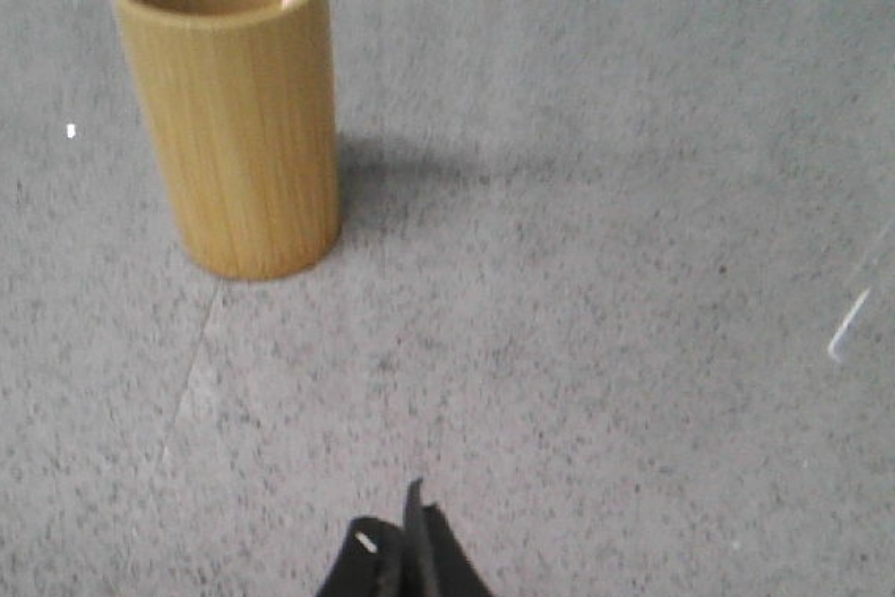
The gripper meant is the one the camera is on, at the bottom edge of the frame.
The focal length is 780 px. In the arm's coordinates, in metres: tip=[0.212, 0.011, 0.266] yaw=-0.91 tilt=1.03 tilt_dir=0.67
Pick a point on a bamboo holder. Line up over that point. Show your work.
Bamboo holder: at (234, 75)
Spot straight below the gripper: below the image
Gap right in the image ≈ -0.057 m
Gap up in the image ≈ 0.207 m
Image right, in the arm's axes = (cos(yaw), sin(yaw)) = (cos(-0.91), sin(-0.91)) = (0.614, -0.790)
Image up, in the arm's axes = (-sin(yaw), cos(yaw)) = (0.790, 0.614)
Move = gap right · image right + gap up · image up = -0.057 · (0.614, -0.790) + 0.207 · (0.790, 0.614) = (0.129, 0.172) m
Target = tip + move = (0.212, 0.011) + (0.129, 0.172) = (0.341, 0.183) m
Length of the move = √(0.129² + 0.172²) = 0.215 m
Lined up before moving (within 0.02 m)? 0.215 ≥ 0.02, so no
